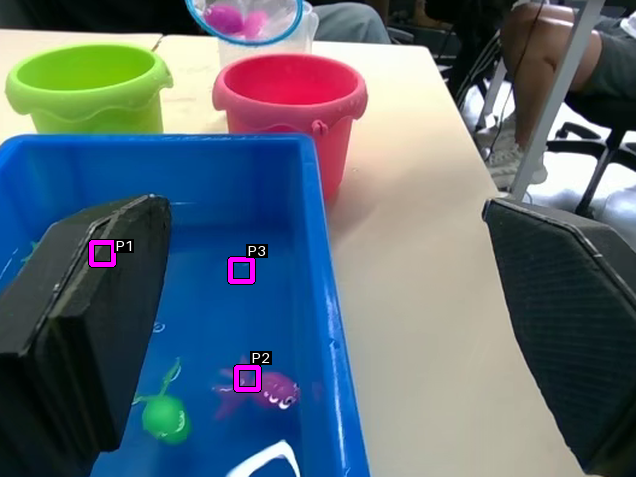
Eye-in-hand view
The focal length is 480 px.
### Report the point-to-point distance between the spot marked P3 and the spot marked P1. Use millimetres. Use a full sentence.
The segment joining the spot marked P3 and the spot marked P1 has a length of 224mm.

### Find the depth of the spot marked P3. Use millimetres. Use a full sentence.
The depth of the spot marked P3 is 286mm.

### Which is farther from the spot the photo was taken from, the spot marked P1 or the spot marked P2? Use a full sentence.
When the spot marked P1 and the spot marked P2 are compared by camera distance, the farther is the spot marked P2.

